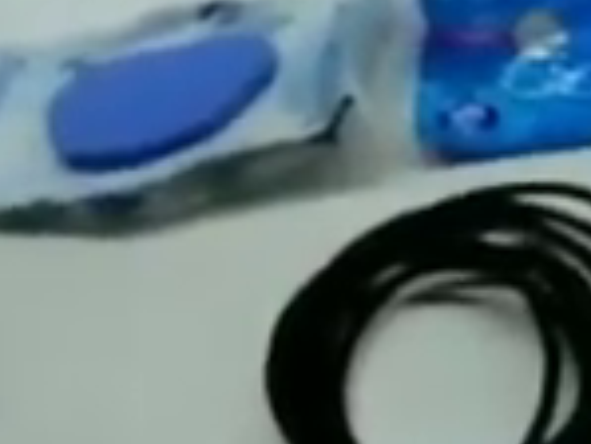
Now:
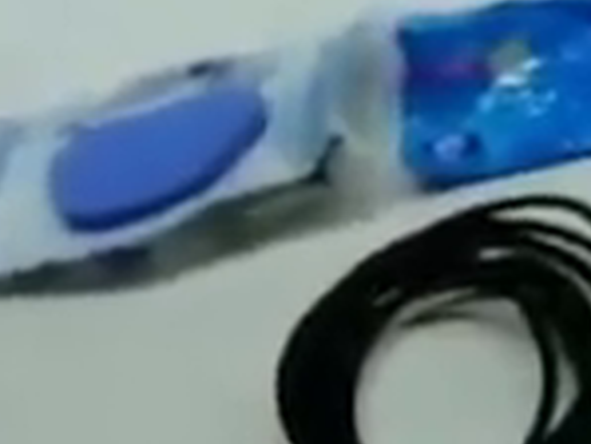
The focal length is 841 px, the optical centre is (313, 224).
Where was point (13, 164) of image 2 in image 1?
[11, 95]
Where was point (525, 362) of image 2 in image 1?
[527, 357]
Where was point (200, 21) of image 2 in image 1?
out of view
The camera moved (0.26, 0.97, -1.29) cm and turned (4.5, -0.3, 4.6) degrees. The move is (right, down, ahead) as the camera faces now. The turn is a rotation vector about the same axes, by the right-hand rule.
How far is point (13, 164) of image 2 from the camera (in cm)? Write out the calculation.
Same point in image 1: (11, 95)
Lens distortion: too large to triangulate
Depth by eye: about 40.1 cm
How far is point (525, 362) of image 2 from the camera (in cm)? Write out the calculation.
Same point in image 1: (527, 357)
Lens distortion: too large to triangulate
Depth by eye: about 23.3 cm
